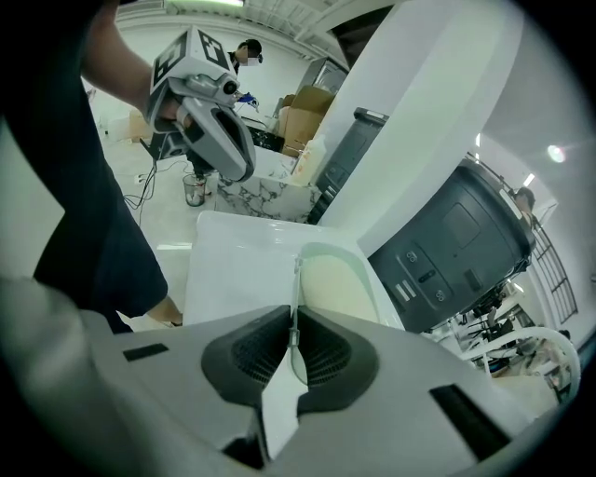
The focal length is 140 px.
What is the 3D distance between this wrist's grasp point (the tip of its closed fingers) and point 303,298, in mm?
15

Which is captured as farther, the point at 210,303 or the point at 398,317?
the point at 398,317

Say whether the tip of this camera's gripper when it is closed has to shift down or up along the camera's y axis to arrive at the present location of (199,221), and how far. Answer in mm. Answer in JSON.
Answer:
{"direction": "up", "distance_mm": 87}

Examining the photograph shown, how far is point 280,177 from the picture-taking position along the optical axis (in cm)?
82.5

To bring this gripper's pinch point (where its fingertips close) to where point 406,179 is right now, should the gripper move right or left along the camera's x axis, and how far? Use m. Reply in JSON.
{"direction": "right", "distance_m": 0.314}

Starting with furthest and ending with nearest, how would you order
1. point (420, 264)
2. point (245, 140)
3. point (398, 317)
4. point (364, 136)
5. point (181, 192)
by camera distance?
point (181, 192), point (364, 136), point (420, 264), point (398, 317), point (245, 140)

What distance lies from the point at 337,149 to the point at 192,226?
138.8cm

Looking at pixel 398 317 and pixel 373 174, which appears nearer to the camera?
pixel 398 317

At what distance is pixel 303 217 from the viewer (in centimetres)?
75.2

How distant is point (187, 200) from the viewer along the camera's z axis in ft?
3.959

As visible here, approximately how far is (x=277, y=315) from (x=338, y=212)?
525 mm

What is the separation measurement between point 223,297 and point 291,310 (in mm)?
166

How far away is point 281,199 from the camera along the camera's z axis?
614 mm

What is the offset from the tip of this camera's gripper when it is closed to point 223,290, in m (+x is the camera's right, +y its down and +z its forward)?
(-0.124, 0.040, 0.113)

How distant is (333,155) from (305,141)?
0.433m

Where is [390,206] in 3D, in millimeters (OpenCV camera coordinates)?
(278, -92, 374)

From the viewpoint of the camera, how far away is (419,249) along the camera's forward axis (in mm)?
514

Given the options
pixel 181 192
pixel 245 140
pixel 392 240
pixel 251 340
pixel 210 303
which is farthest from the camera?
pixel 181 192

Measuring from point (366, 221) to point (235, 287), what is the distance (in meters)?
0.429

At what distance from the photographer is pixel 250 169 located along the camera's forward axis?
132mm

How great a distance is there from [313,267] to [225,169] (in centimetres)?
13.1

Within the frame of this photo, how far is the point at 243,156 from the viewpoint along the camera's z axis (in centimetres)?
12.6

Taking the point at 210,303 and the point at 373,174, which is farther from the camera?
the point at 373,174

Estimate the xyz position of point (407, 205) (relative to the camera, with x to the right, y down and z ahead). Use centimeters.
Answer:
(37.1, -10.7, 40.2)

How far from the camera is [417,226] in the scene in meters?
0.517

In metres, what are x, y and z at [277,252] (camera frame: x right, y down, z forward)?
(-0.051, 0.036, 0.333)

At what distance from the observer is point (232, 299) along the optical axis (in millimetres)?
219
